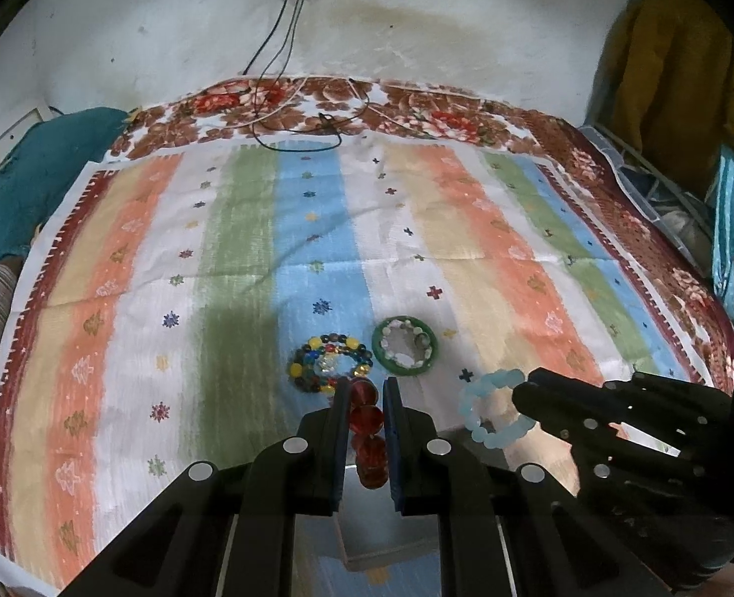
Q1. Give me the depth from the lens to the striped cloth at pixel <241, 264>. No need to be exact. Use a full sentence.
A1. From where the picture was taken, the striped cloth at pixel <241, 264> is about 38 centimeters away.

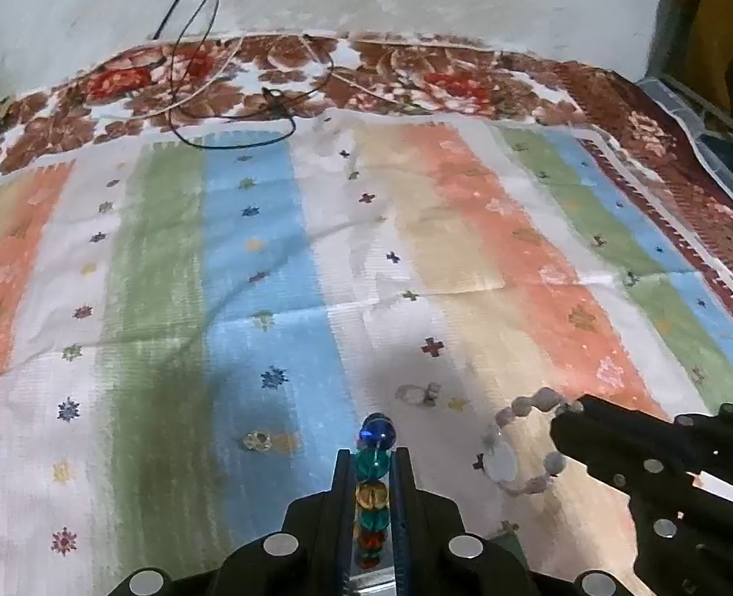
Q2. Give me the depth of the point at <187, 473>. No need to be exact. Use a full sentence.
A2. From where the picture was taken, the point at <187, 473> is about 28 centimeters away.

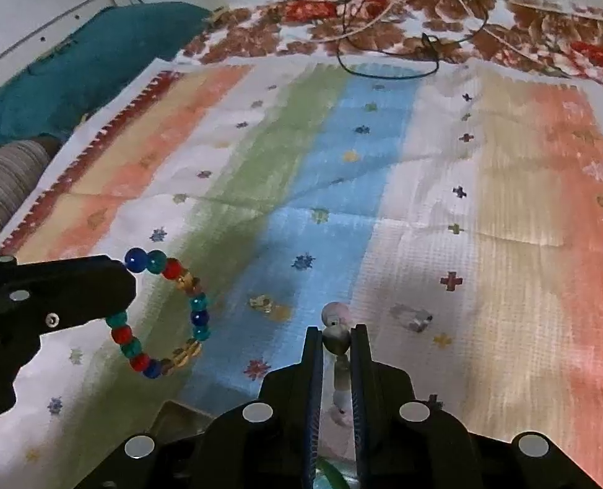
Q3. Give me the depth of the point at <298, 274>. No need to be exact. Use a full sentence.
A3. From where the picture was taken, the point at <298, 274> is about 36 centimeters away.

